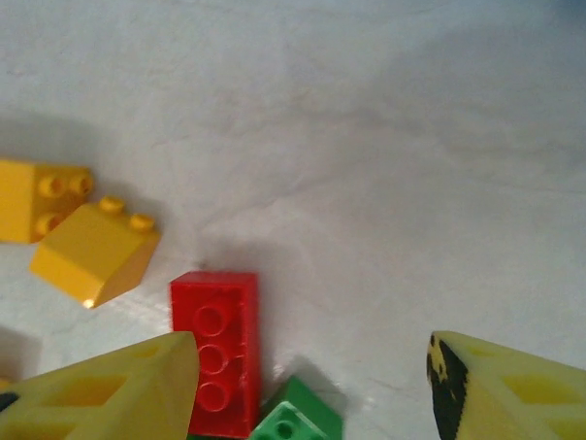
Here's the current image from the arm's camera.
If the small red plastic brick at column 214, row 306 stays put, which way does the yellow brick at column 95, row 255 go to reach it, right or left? Right.
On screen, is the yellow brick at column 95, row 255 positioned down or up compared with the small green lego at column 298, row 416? Up.
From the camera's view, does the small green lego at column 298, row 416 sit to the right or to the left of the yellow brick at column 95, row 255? Right.
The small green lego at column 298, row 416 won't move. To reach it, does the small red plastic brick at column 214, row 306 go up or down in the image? Down.
